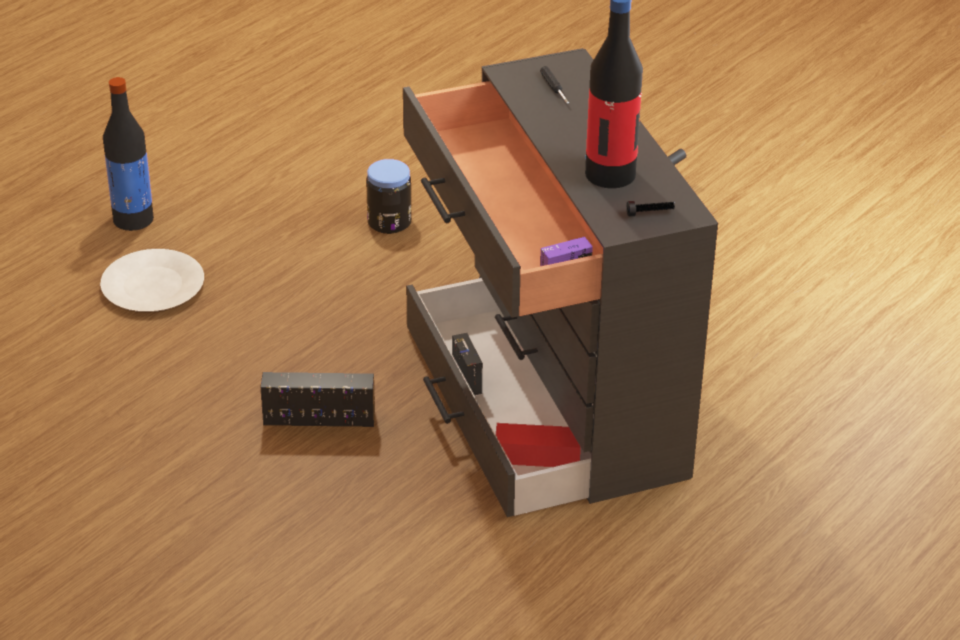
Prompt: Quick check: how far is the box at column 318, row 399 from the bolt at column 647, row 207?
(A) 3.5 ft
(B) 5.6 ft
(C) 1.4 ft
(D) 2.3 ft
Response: (D) 2.3 ft

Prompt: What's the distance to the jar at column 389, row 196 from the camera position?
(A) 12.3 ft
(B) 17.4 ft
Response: (A) 12.3 ft

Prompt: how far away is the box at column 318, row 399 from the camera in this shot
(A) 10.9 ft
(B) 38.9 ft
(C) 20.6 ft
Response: (A) 10.9 ft

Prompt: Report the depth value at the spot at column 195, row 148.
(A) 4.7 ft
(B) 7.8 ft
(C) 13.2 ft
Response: (C) 13.2 ft

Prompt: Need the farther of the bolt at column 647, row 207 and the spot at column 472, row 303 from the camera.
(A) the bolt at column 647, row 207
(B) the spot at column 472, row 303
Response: (B) the spot at column 472, row 303

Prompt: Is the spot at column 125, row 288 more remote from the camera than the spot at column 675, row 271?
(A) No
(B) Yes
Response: (B) Yes

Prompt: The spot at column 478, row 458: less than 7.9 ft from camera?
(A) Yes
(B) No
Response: (B) No

